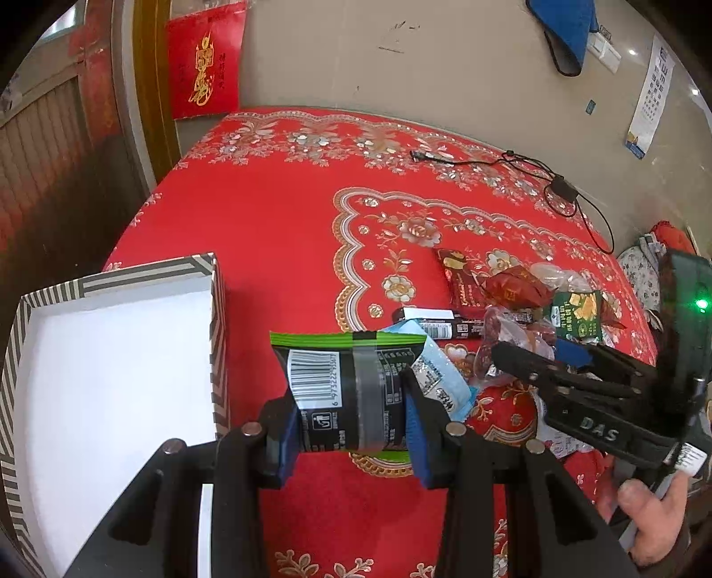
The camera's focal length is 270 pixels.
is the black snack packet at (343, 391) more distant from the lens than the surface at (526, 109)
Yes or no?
no

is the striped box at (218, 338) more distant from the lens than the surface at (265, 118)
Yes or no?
no

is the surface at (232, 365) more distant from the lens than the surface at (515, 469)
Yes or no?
yes

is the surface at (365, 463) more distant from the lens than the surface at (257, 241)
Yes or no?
no

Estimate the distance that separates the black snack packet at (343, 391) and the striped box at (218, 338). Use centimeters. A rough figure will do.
9

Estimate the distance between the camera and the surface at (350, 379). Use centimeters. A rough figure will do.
9

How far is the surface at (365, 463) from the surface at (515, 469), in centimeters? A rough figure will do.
10

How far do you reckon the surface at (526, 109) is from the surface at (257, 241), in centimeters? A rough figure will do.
68

